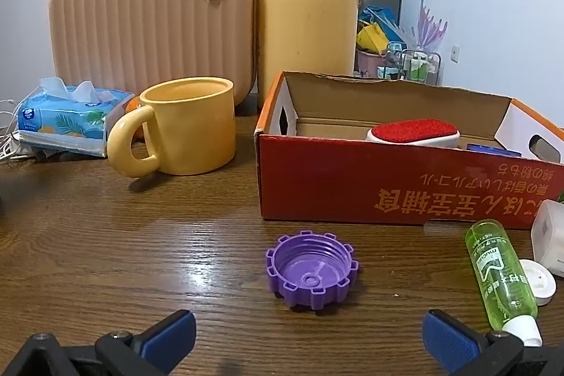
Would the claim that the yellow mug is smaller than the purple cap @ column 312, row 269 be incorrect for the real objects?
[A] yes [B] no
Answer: [A]
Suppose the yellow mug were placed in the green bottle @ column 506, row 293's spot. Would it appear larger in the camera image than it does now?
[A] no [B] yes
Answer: [B]
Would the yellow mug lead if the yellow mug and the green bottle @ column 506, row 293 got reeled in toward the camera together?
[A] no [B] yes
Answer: [A]
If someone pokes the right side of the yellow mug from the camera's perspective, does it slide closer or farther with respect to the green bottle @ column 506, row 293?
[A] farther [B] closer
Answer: [A]
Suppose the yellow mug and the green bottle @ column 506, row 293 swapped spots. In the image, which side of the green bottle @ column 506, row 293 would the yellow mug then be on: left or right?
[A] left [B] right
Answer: [B]
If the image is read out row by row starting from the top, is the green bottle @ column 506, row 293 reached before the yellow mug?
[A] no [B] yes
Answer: [A]
